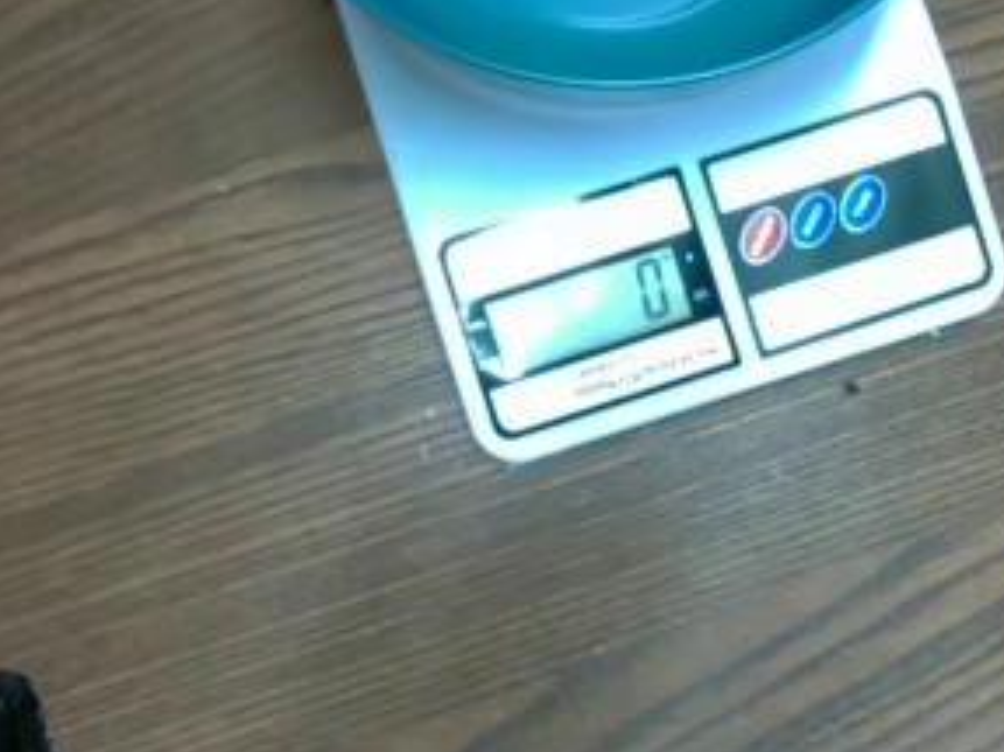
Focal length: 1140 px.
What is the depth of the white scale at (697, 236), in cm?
30.7
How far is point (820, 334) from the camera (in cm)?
30.6
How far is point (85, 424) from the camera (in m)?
0.315
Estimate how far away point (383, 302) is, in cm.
32.0
